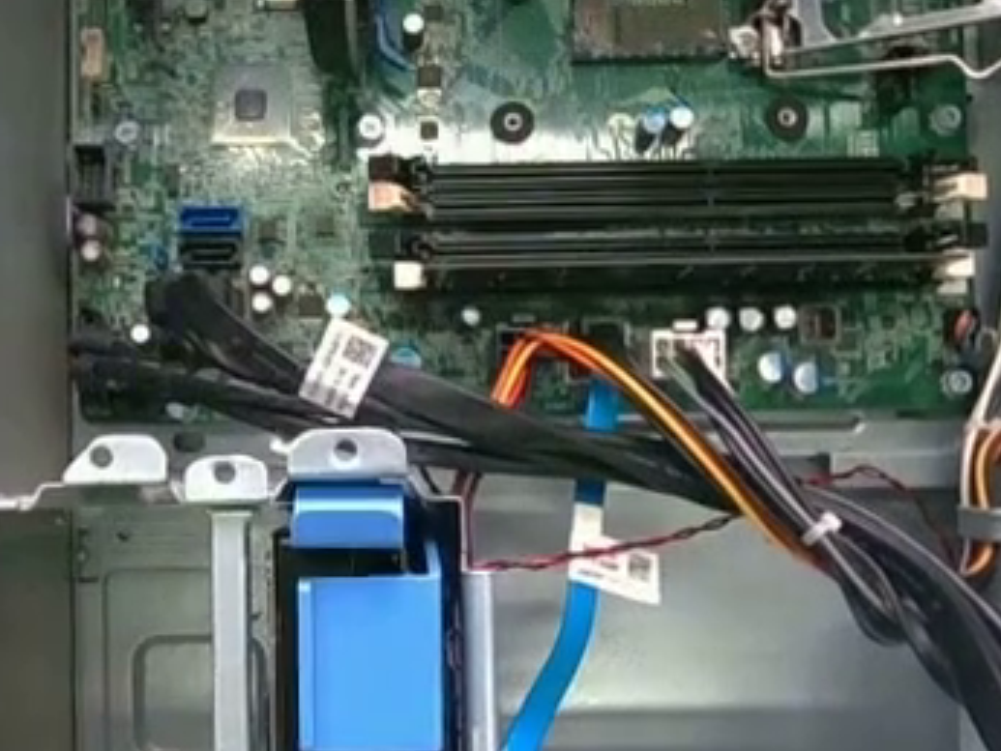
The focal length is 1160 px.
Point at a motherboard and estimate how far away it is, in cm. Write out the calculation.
Pixel: (602, 33)
Edges: (74, 66), (968, 81)
Apparent size = sqrt((968 - 74)^2 + (81 - 66)^2) = 894 px
Real size: about 24.3 cm
Depth = focal length * real size / apparent size = 1160 * 24.3 / 894 = 31.5 cm
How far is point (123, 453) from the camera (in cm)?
17.1
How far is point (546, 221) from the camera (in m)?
0.302
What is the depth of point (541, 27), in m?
0.316
